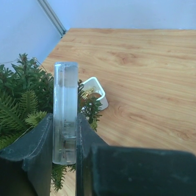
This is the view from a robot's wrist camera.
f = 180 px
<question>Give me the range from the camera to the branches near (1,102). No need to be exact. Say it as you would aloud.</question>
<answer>sixteen centimetres</answer>
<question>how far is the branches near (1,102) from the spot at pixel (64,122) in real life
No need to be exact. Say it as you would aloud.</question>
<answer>nine centimetres</answer>
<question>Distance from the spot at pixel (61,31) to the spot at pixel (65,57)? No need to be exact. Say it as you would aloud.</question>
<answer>twenty-seven centimetres</answer>
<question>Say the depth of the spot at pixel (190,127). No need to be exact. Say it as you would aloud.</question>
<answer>forty-four centimetres</answer>
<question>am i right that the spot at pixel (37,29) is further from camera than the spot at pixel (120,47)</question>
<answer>yes</answer>
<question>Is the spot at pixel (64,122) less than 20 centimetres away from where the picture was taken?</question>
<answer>yes</answer>
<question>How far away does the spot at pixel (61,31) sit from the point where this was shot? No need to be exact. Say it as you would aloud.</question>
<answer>ninety-eight centimetres</answer>
